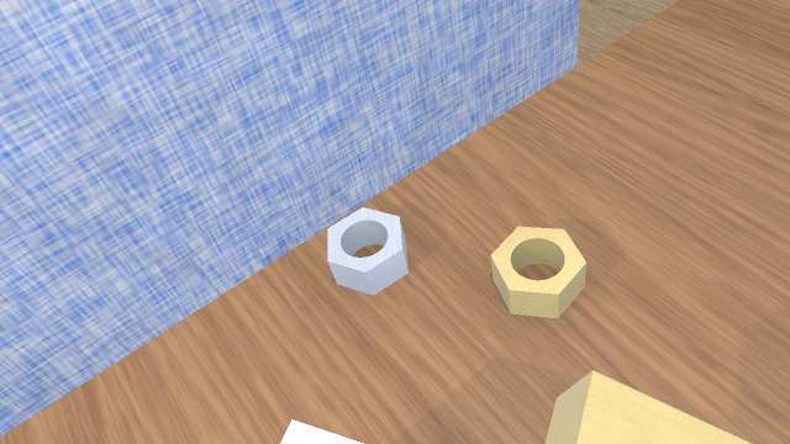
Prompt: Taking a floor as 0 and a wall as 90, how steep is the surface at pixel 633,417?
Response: Roughly 23 deg.

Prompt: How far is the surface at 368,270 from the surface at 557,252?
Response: Roughly 3.0 inches.

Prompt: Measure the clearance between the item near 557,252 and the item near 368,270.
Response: Roughly 1.4 inches.

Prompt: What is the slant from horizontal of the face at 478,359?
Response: Roughly 0 deg.

